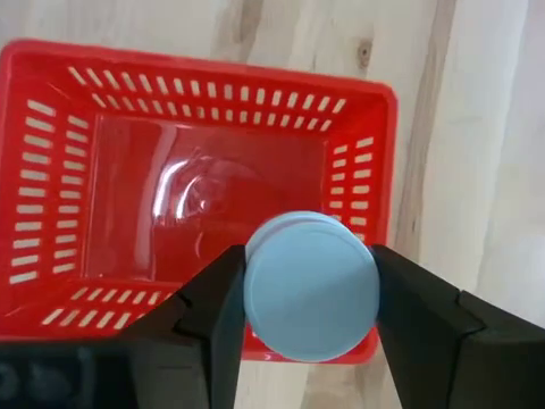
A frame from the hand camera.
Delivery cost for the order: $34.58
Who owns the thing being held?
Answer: I can't tell from the photo who owns it.
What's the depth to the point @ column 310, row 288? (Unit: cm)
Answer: 9.3 cm
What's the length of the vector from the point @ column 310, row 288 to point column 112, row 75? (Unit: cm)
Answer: 11.5 cm
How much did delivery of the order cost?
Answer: Delivery of the order cost $34.58.
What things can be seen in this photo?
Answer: Red basket, round pale blue object, black gripper fingers
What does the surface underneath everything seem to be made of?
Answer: It seems to be made of light-coloured wood.
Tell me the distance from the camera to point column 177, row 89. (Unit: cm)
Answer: 15.6 cm
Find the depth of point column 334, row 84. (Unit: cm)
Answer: 14.2 cm
